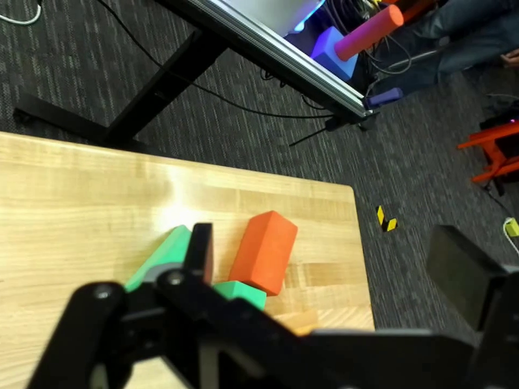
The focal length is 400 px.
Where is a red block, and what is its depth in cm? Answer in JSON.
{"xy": [260, 265], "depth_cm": 36.4}
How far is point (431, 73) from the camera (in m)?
2.046
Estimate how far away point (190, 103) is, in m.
1.644
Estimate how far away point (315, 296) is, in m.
0.447
